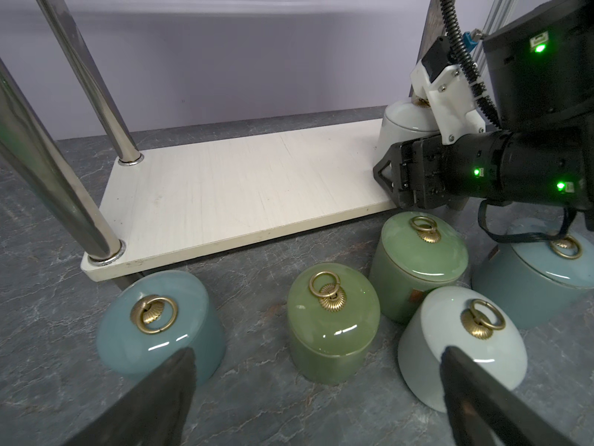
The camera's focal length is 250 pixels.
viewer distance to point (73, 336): 26.4 cm.
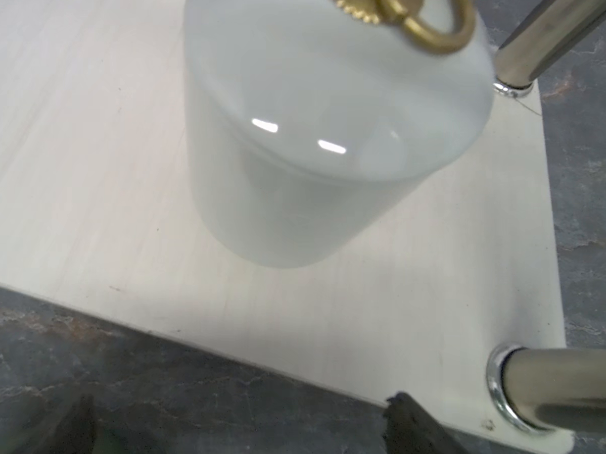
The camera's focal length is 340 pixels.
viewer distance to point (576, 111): 33.8 cm.
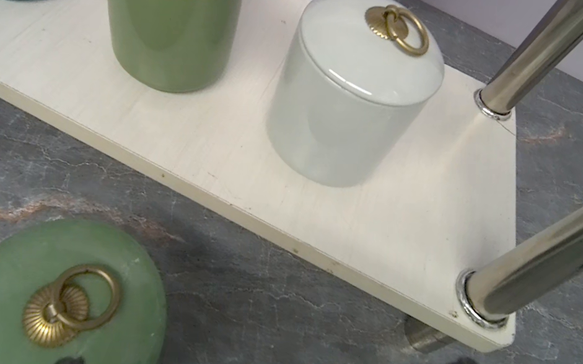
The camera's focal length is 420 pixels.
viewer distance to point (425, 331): 27.9 cm.
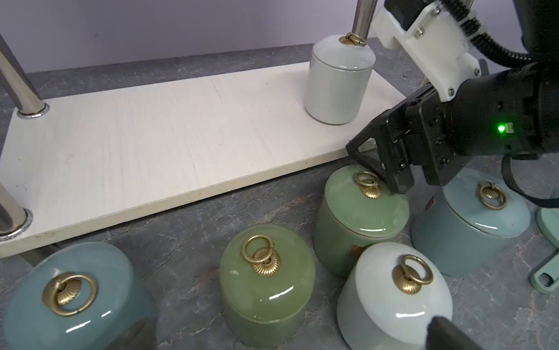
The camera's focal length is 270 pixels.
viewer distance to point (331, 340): 25.4 cm.
